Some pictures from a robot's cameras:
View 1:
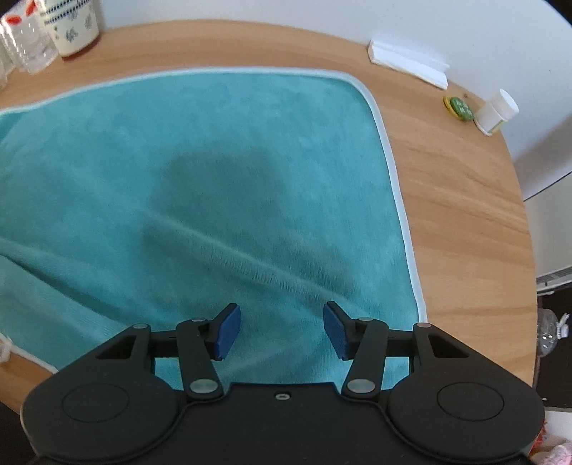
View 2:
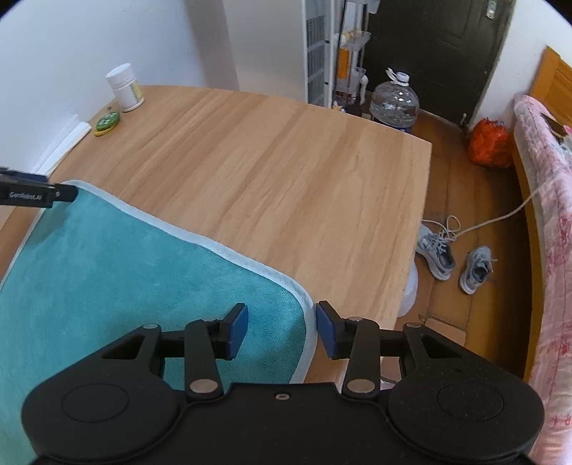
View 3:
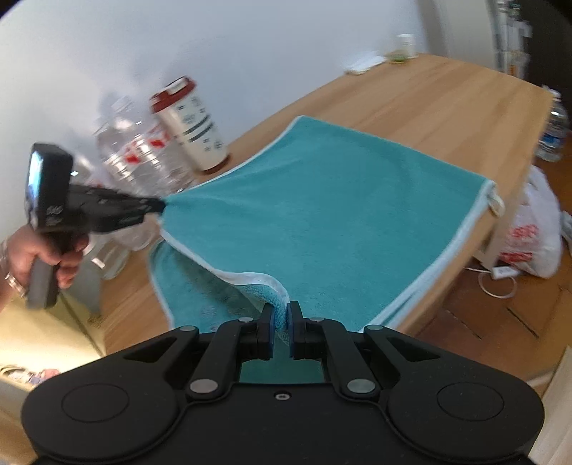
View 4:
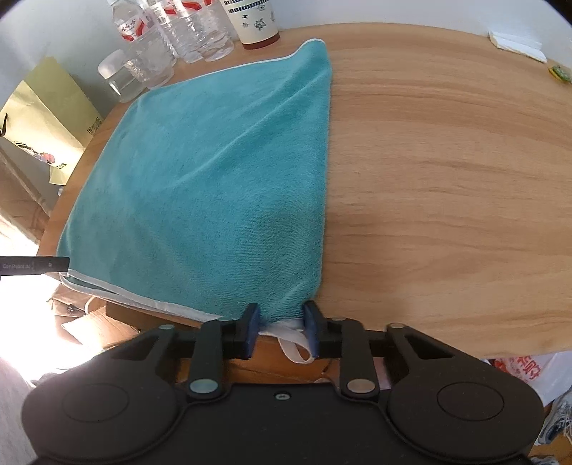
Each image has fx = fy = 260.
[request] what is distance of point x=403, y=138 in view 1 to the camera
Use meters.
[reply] 0.246
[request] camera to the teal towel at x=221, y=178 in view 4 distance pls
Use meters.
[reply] 0.240
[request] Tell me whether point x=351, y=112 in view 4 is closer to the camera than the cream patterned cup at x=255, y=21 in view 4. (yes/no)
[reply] yes
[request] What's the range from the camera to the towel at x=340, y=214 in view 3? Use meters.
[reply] 0.315
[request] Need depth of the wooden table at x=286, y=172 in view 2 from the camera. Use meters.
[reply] 0.249
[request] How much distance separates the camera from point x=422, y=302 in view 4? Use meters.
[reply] 0.159
